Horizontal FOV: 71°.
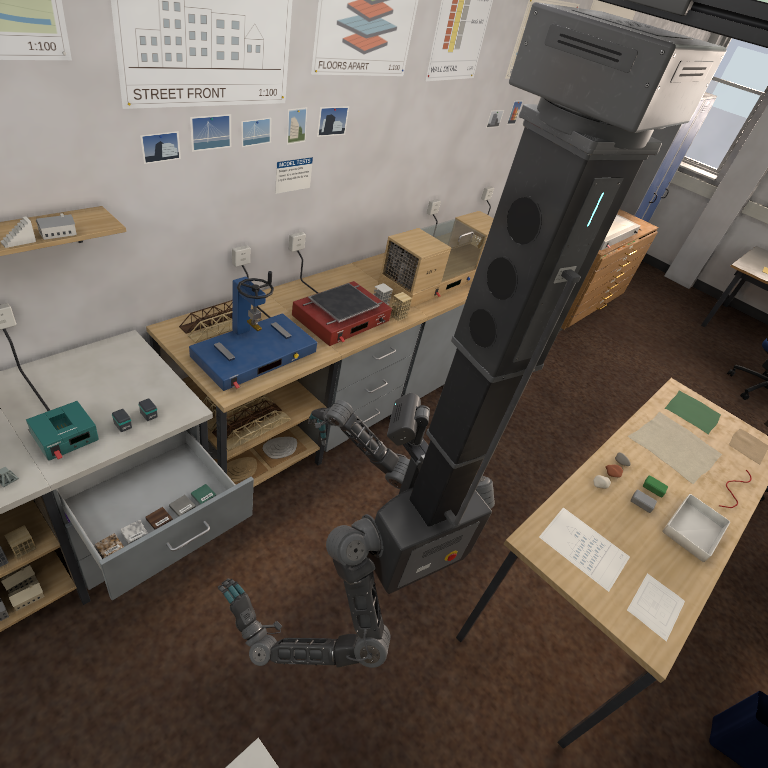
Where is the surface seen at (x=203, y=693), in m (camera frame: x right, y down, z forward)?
(-0.727, 1.247, 2.156)

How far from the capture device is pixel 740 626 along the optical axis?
2854 millimetres

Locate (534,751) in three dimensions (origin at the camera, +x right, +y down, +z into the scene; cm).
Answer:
(62.5, 152.7, 222.3)

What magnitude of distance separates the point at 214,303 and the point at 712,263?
5.49m

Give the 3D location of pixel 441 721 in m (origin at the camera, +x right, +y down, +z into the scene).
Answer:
(0.241, 1.414, 2.242)

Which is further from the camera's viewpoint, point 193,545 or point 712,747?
point 712,747

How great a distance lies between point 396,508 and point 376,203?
209.5 cm

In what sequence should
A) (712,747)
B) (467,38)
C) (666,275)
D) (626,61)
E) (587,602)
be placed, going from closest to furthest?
(626,61) < (587,602) < (712,747) < (467,38) < (666,275)

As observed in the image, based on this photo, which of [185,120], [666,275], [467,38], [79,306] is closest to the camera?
[185,120]

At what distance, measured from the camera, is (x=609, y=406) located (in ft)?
13.38

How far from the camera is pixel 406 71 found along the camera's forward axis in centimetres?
268.6

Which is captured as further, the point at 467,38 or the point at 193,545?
the point at 467,38

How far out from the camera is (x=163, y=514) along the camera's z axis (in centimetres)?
200.7

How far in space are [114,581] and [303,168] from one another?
1.94 meters

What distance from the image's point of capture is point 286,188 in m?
2.58

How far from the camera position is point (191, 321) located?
2515 millimetres

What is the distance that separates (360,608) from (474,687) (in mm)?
1155

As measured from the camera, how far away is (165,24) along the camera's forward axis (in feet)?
5.94

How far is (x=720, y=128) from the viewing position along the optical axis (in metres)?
12.64

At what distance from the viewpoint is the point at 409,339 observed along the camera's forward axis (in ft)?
9.82

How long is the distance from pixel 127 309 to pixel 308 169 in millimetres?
1074

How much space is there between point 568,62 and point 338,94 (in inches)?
77.60

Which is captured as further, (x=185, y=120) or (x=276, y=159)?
(x=276, y=159)
